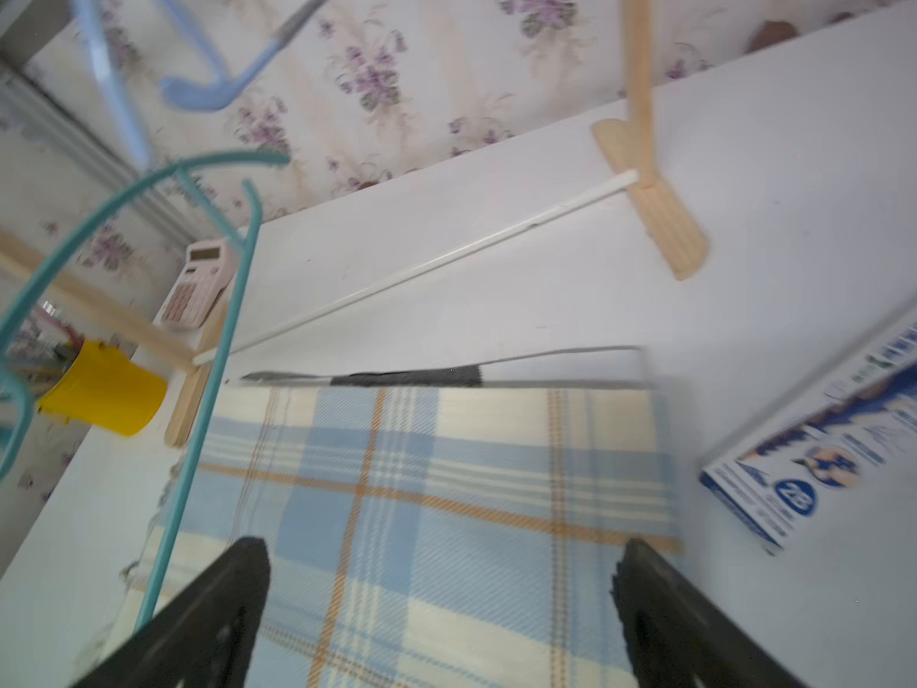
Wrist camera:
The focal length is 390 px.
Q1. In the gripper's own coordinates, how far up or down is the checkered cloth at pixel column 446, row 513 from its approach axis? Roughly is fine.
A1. Down by 137 mm.

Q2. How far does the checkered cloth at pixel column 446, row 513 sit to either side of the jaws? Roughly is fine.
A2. Right by 8 mm.

